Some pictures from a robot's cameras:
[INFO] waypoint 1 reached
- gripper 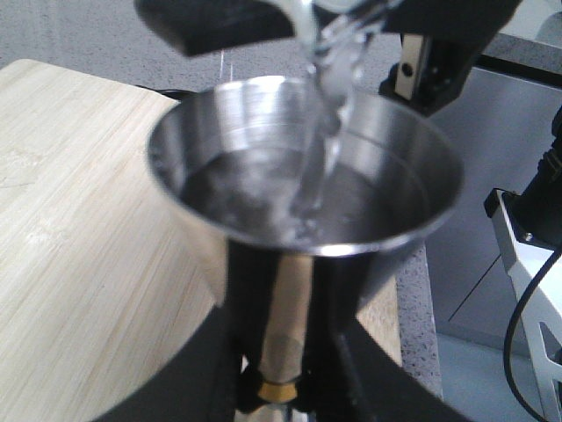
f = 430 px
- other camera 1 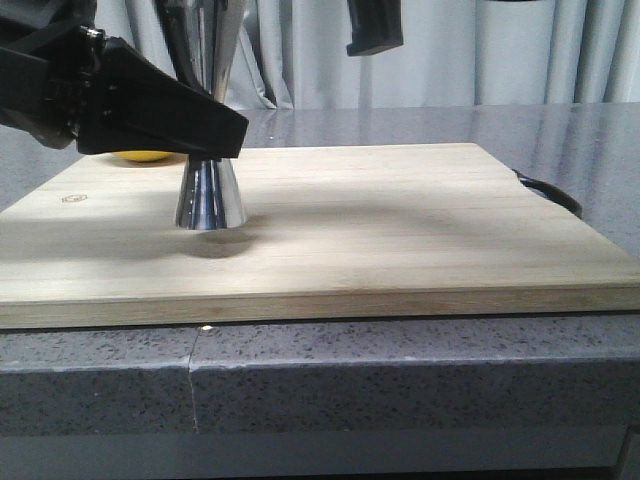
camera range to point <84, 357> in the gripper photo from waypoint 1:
16.7 centimetres
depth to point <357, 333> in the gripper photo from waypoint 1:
8.1 centimetres
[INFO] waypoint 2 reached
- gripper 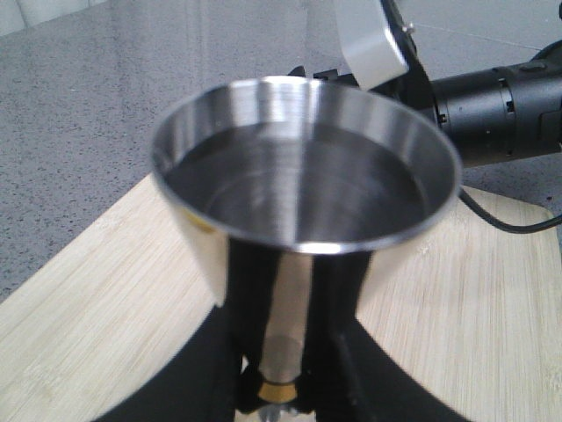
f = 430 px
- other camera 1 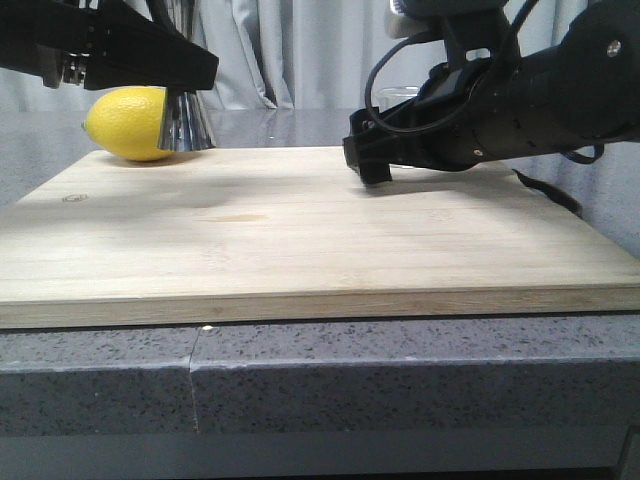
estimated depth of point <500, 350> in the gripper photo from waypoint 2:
22.5 centimetres
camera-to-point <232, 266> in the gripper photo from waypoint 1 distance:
5.6 centimetres
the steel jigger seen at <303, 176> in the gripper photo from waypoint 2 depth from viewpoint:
10.1 centimetres
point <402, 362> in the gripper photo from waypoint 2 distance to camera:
21.4 centimetres
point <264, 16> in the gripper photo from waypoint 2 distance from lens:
67.2 centimetres
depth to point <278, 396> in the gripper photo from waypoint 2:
8.6 centimetres
